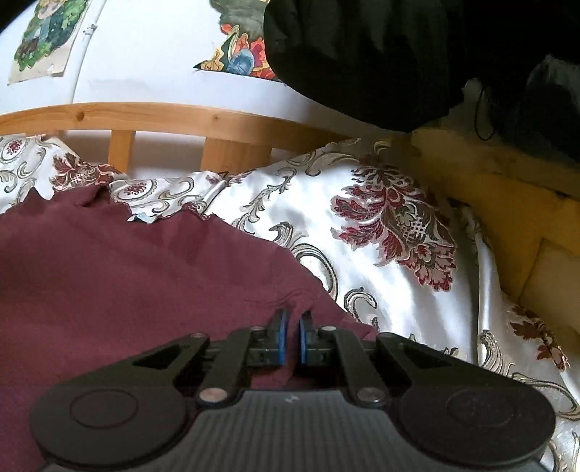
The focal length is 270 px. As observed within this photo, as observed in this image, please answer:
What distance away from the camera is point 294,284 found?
17.3cm

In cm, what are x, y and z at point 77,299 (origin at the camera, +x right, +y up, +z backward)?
(-14.6, -3.2, -13.7)

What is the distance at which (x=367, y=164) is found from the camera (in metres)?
0.32

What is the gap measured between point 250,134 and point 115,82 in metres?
0.35

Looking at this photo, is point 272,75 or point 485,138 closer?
point 485,138

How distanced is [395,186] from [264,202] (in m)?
0.16

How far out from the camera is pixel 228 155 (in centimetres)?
44.5

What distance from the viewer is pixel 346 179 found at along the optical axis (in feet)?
0.99

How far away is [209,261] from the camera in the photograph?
225 mm

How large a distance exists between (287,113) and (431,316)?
464 millimetres

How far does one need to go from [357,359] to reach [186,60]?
593 millimetres

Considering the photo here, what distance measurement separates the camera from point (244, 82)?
457 millimetres

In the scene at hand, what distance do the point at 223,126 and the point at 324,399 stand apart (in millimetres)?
463

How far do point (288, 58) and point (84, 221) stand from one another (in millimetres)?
269

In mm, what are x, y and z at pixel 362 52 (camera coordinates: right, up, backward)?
(64, 185, -193)

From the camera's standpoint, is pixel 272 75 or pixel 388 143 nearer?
pixel 388 143

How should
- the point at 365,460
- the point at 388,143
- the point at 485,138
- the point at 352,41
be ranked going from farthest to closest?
the point at 388,143, the point at 485,138, the point at 352,41, the point at 365,460

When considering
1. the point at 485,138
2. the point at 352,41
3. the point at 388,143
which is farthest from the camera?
the point at 388,143

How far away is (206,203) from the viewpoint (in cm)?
30.8

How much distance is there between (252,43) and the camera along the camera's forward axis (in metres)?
0.43

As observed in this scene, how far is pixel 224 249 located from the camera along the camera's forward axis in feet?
0.77

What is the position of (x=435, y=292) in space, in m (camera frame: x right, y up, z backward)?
(0.126, -0.036, -0.213)

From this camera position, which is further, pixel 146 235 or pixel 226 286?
pixel 146 235
